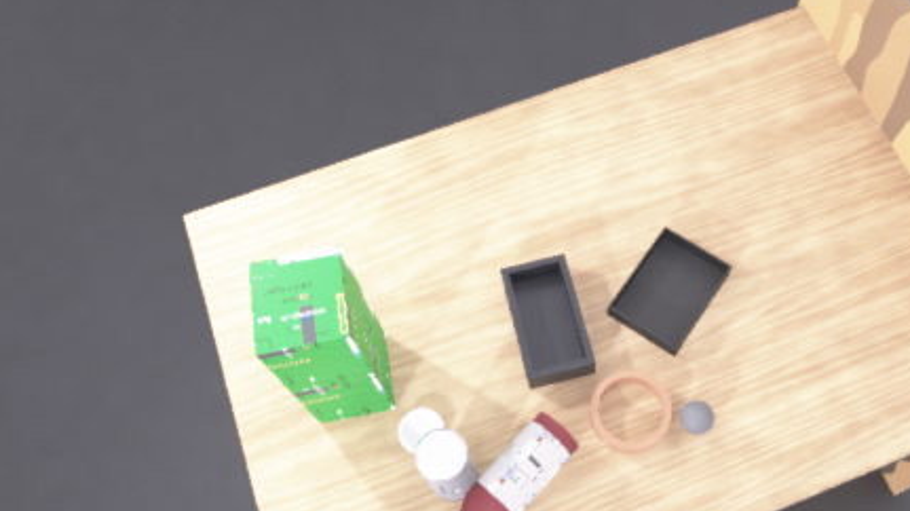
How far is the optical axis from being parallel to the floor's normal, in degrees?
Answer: 25
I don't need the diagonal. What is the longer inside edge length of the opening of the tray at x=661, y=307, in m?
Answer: 0.12
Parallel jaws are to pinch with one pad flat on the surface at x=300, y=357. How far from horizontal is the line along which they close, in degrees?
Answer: 0
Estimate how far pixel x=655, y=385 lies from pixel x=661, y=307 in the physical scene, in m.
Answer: 0.11
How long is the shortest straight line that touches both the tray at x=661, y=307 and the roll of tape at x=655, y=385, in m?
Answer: 0.04
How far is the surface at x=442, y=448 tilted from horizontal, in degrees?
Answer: 0
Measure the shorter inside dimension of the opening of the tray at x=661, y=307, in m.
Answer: 0.09
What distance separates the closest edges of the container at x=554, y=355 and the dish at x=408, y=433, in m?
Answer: 0.11
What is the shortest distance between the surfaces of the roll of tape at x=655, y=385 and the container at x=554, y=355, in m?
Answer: 0.02
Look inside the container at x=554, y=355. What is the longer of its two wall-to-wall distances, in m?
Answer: 0.13
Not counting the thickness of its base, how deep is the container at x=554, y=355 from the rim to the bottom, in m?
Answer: 0.03
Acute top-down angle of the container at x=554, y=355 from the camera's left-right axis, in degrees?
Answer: 78
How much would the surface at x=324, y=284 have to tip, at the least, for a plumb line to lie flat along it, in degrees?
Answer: 90
